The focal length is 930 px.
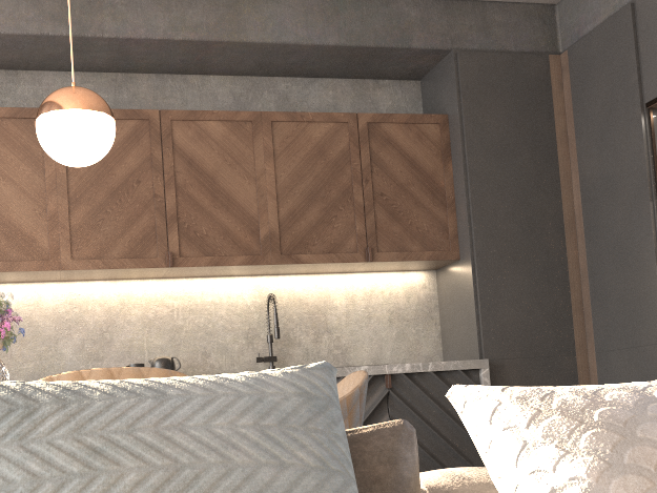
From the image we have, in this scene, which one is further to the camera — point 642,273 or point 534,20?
point 534,20

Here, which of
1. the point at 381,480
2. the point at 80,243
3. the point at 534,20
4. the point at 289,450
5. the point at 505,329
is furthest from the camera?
the point at 534,20

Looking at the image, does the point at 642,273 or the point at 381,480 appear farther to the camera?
the point at 642,273

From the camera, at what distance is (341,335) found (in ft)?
18.2

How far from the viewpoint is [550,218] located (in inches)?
217

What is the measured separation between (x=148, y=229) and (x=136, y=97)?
3.01 feet

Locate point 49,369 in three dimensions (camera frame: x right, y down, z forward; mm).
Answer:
(-1533, 672, 5005)

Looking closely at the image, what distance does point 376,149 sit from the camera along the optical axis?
5.46m

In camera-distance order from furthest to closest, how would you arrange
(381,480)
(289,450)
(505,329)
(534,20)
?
(534,20) > (505,329) > (381,480) > (289,450)

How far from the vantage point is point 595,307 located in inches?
211

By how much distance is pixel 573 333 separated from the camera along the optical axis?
5.42 metres

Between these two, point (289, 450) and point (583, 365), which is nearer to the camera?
point (289, 450)

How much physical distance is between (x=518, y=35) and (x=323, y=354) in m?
2.20

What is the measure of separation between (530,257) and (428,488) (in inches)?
164

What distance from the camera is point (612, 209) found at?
5.22 m

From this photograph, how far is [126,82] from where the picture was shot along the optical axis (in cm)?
546

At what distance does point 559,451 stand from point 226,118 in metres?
4.13

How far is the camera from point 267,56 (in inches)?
213

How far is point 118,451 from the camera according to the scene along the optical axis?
102 centimetres

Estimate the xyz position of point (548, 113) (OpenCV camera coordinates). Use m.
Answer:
(1.28, -0.77, 5.65)

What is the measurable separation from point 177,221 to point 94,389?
13.0ft

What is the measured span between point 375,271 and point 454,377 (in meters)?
0.91

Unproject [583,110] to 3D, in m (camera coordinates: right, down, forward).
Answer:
(1.45, -0.76, 5.50)
